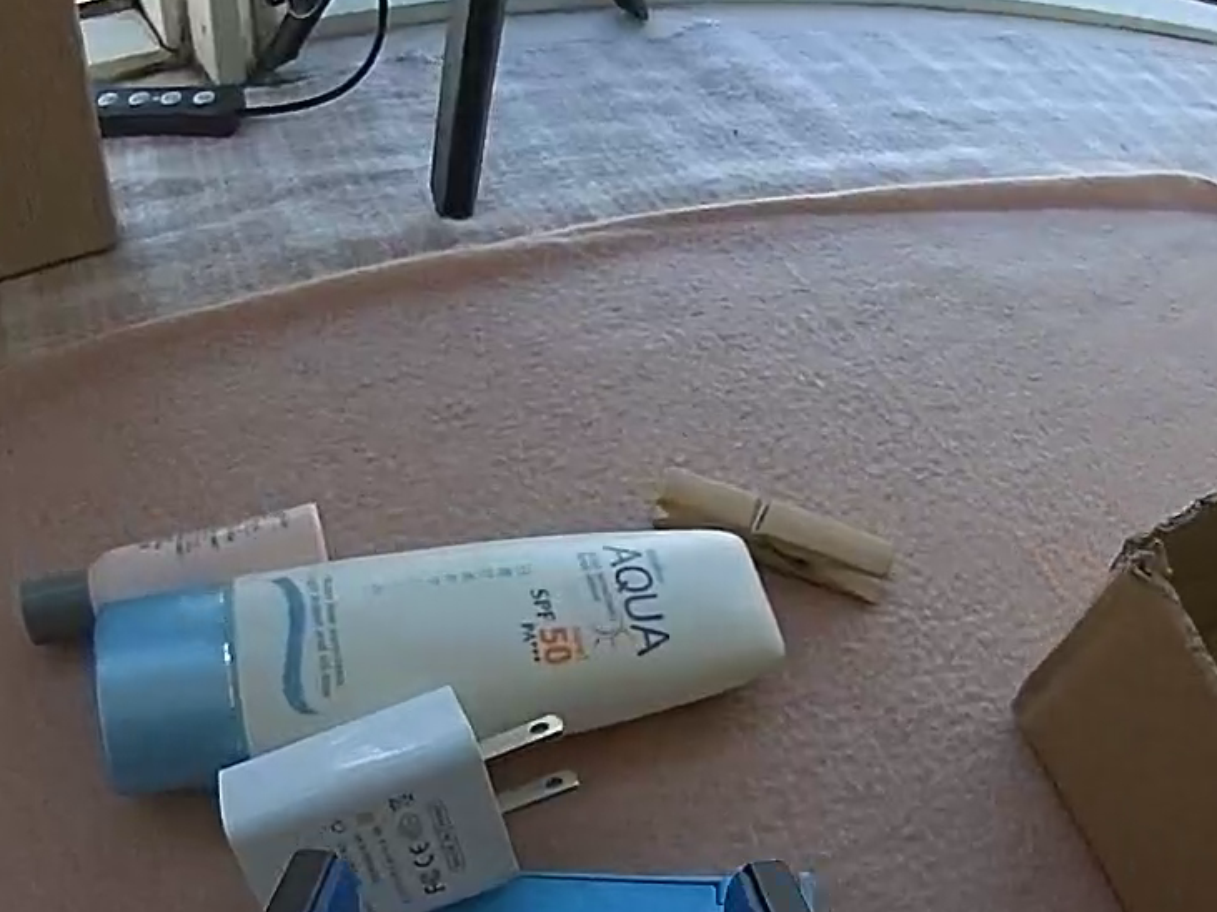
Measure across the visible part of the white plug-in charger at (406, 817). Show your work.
Physical size ≈ 3.8 cm
Edge pixels: (369, 715), (440, 907)
Apparent size = √((440 − 369)² + (907 − 715)²) = 205 px
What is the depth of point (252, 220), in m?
0.319
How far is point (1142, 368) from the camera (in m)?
0.314
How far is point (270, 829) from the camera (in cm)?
16.9
